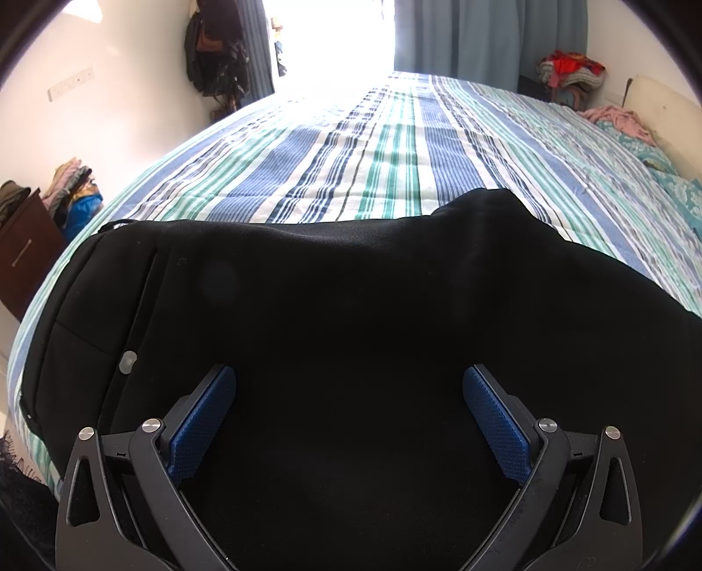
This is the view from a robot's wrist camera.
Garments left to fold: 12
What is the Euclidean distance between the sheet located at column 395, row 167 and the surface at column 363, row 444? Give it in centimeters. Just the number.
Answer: 24.9
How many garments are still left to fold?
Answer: There are 12 garments left to fold.
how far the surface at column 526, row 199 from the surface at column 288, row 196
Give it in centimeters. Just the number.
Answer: 23.1
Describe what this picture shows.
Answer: A gripper with blue finger pads is in front of a black item of fabric on a bed with striped bedding, in a room with a bright window, curtains and piles of clothes.
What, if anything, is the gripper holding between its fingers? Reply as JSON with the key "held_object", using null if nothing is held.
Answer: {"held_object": null}
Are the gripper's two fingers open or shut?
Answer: The two fingers are open, with a wide gap between them.
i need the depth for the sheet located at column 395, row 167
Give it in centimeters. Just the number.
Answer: 25.4
